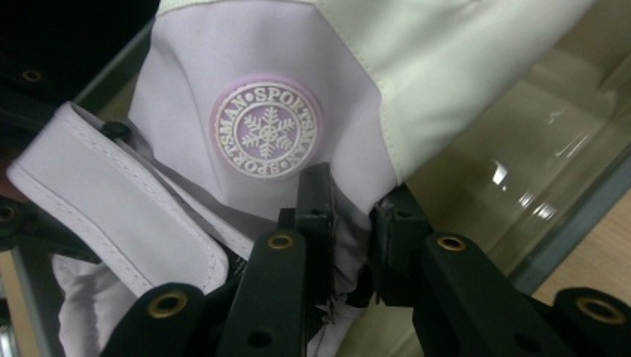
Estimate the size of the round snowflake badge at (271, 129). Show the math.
Real span ≈ 3.0 cm
Endpoints: (213, 129), (319, 129)
Apparent span = 319 - 213 = 106 px
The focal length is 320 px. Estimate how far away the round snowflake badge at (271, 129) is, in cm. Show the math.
Depth = focal length · real span / apparent span = 320 · 3.0 / 106 = 9.1 cm
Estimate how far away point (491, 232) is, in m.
0.158
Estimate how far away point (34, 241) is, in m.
0.085
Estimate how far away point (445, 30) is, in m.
0.082
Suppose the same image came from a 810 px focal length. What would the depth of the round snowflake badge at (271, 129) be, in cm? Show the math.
Depth = focal length · real span / apparent span = 810 · 3.0 / 106 = 22.9 cm
